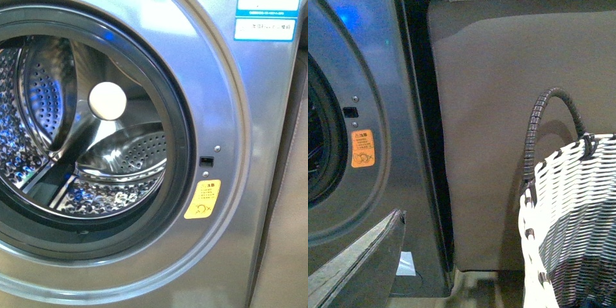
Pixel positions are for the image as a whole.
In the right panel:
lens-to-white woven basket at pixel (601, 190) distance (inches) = 13.1
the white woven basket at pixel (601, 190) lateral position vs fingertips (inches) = 5.6 right
